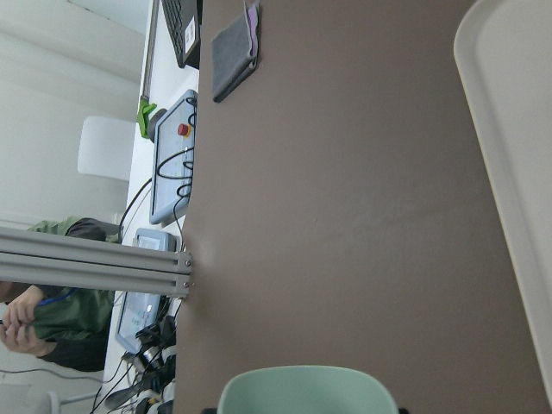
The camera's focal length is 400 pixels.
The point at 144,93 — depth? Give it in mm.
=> 1256 mm
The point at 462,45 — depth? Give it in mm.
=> 306 mm
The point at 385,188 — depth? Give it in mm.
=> 366 mm
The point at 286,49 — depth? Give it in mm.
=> 512 mm
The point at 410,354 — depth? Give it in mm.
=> 329 mm
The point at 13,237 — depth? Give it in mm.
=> 530 mm
